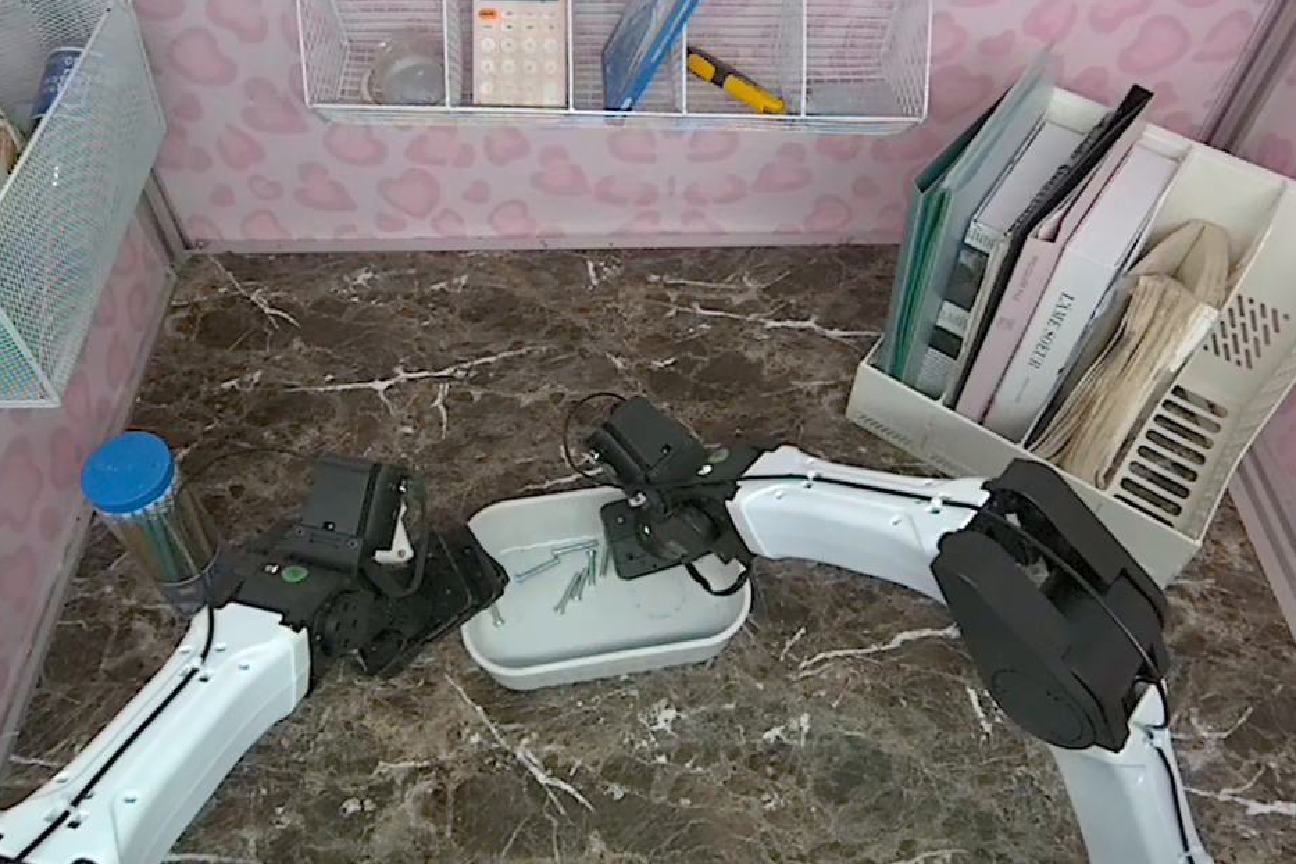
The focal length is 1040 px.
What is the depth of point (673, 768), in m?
0.851
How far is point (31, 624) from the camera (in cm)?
98.5
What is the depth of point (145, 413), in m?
1.090
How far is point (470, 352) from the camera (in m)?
1.139
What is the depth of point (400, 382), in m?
1.110
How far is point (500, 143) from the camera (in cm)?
117.2
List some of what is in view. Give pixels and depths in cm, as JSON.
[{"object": "blue lidded metal can", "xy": [142, 491], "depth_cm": 78.9}, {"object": "clear tape roll", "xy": [395, 78], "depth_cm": 95.9}, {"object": "beige paper stack", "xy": [1127, 353], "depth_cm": 89.2}, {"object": "beige desktop file organizer", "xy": [1103, 300], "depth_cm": 87.7}, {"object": "pink white binder", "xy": [1073, 245], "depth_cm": 86.2}, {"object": "white calculator", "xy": [518, 17], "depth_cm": 97.0}]
